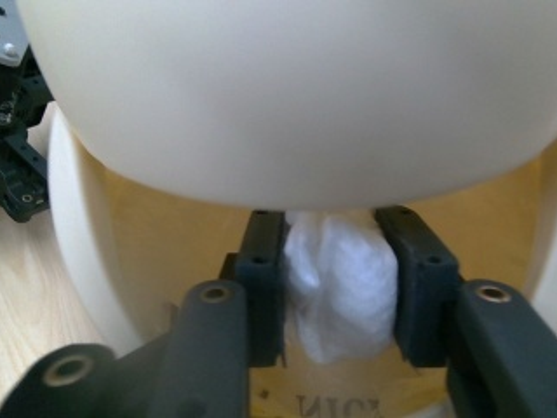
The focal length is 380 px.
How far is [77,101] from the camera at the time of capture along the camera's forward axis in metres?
0.063

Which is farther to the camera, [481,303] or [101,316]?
[101,316]

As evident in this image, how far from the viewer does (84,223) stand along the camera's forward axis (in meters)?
0.084

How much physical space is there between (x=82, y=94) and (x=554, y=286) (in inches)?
3.66

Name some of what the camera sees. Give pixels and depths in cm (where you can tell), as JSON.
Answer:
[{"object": "cream bin", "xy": [321, 105], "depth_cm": 5.1}, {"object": "white wad", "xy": [335, 288]}]

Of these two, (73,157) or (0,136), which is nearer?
(73,157)

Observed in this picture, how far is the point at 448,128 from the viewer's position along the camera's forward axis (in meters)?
0.054

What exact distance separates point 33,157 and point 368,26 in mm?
258

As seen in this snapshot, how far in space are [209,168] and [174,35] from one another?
1.9cm

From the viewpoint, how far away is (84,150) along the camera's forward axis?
0.278 ft

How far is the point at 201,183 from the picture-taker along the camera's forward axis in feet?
0.202

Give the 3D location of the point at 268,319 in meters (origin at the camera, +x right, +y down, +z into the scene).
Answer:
(-0.002, 0.022, 0.076)

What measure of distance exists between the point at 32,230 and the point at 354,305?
0.288 meters

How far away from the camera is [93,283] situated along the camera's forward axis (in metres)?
0.085

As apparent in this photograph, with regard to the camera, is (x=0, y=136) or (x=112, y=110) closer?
(x=112, y=110)

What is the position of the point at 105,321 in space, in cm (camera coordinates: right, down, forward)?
(-3.6, 2.4, 8.1)

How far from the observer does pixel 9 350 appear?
24.2 centimetres

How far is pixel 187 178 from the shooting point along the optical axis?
6.2cm
